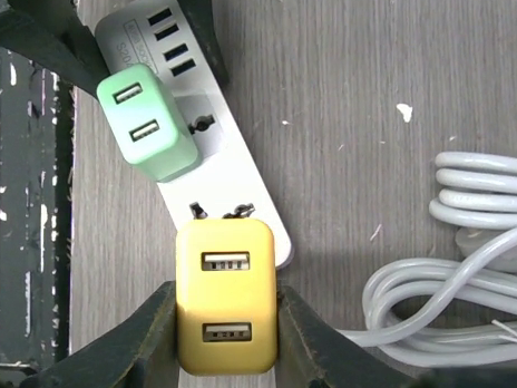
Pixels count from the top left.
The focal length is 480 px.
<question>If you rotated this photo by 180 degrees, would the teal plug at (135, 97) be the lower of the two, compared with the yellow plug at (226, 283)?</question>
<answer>yes</answer>
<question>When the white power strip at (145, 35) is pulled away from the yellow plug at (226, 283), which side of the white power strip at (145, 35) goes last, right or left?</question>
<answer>right</answer>
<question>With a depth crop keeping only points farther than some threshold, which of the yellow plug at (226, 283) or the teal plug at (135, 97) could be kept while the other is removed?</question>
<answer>the teal plug</answer>
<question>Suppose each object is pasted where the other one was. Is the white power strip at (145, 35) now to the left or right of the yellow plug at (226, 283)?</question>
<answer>right</answer>
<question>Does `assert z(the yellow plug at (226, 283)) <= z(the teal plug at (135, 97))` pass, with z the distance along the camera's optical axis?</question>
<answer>yes</answer>
